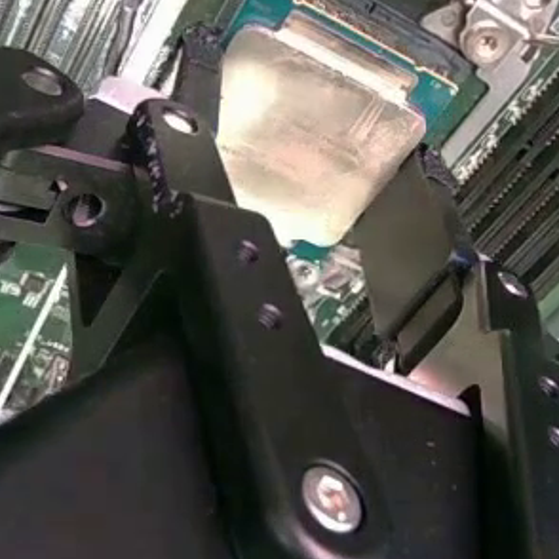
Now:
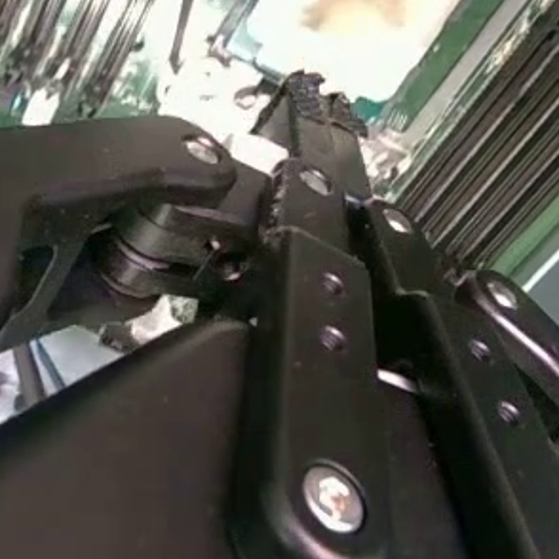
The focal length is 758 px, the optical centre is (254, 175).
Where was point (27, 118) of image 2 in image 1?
out of view
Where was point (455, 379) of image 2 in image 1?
on the gripper
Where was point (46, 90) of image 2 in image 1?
out of view
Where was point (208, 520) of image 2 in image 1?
on the gripper
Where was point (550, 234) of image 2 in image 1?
hidden
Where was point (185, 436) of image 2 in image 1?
on the gripper
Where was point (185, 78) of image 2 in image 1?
hidden
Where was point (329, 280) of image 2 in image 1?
on the gripper
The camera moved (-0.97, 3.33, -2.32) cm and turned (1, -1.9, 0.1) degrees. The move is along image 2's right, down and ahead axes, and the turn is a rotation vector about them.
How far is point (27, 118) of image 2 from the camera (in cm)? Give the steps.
In image 1: out of view, so can't triangulate
Depth by eye ≈ 19.4 cm
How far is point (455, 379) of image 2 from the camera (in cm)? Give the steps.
In image 1: it moves with the camera, so can't triangulate
Depth by eye ≈ 8.7 cm
